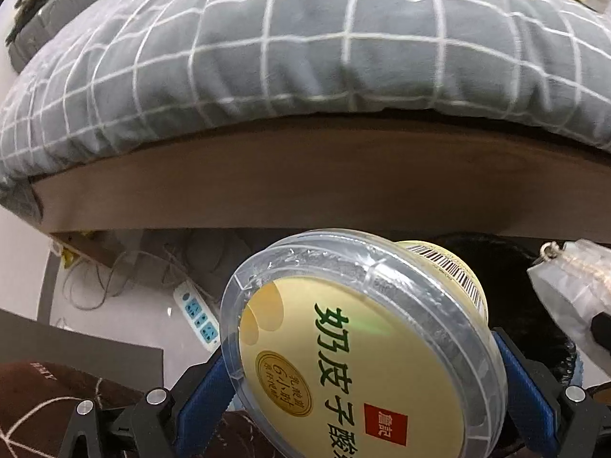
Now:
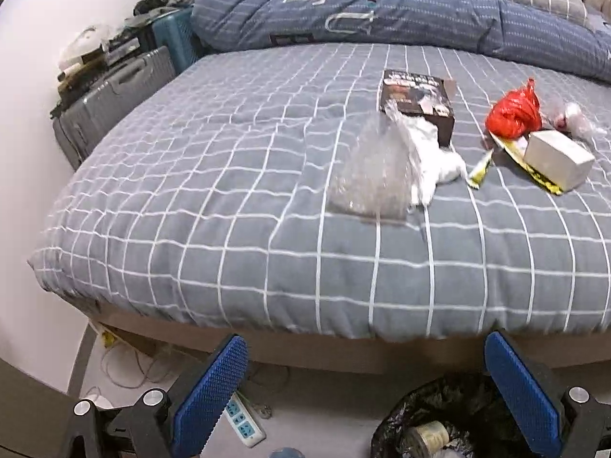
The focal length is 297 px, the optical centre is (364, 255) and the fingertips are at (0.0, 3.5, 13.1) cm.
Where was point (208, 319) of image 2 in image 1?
[121, 125]
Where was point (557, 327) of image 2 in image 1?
[610, 127]
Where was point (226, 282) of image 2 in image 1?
[145, 58]
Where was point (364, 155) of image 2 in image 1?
out of view
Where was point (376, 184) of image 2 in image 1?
out of view
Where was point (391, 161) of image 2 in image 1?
out of view
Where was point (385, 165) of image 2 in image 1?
out of view
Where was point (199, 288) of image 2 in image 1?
[113, 80]
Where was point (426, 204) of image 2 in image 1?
out of view
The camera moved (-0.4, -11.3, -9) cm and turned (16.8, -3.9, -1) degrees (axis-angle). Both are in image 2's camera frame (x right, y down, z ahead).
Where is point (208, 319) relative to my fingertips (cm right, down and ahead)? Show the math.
Same point in image 1: (121, 125)
Lens distortion: too large to triangulate
Estimated depth ~ 26.5 cm
Right of the camera ~ -15.7 cm
Down from the camera ~ 6.4 cm
Offset = (right, down, depth) - fingertips = (-15.7, 6.4, 26.5) - (0.0, 3.5, 13.1) = (-15.7, 2.9, 13.4) cm
Would the fingertips close on that exact spot? no
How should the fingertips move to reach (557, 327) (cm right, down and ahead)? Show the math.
Same point in image 1: (610, 127)
Lens distortion: too large to triangulate
Estimated depth ~ 23.5 cm
Right of the camera ~ 18.6 cm
Down from the camera ~ 6.9 cm
Offset = (right, down, depth) - fingertips = (18.6, 6.9, 23.5) - (0.0, 3.5, 13.1) = (18.6, 3.4, 10.4) cm
Would the fingertips close on that exact spot? no
